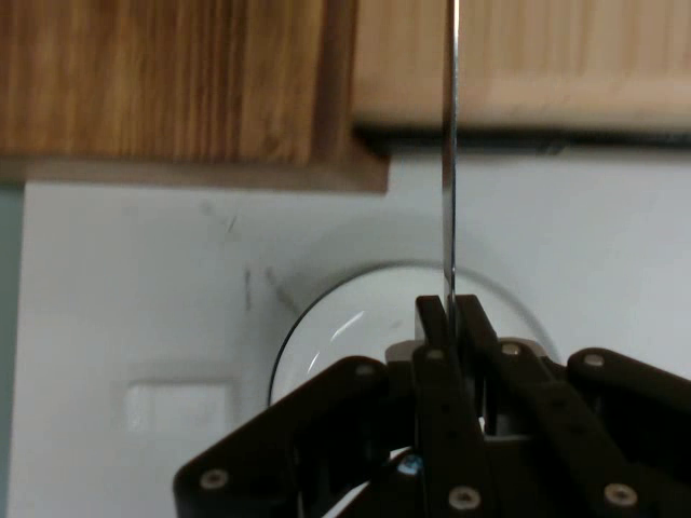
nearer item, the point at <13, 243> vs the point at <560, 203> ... The point at <560, 203>.
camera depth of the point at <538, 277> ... 0.408 m.
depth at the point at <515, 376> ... 0.136 m.
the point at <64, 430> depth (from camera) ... 0.473 m.
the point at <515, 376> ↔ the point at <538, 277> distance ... 0.285 m.
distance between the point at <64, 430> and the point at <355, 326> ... 0.229 m.
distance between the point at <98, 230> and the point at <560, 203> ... 0.317 m.
